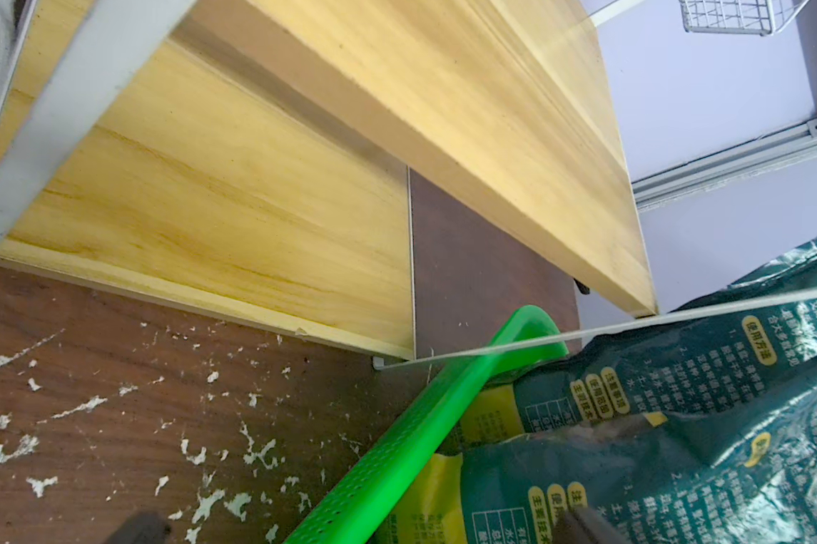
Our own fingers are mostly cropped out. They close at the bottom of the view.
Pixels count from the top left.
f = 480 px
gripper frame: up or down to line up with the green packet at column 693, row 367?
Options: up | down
down
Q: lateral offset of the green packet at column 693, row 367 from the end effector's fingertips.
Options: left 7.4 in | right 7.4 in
right 7.4 in
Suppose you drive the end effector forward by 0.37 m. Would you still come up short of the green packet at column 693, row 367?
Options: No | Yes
No
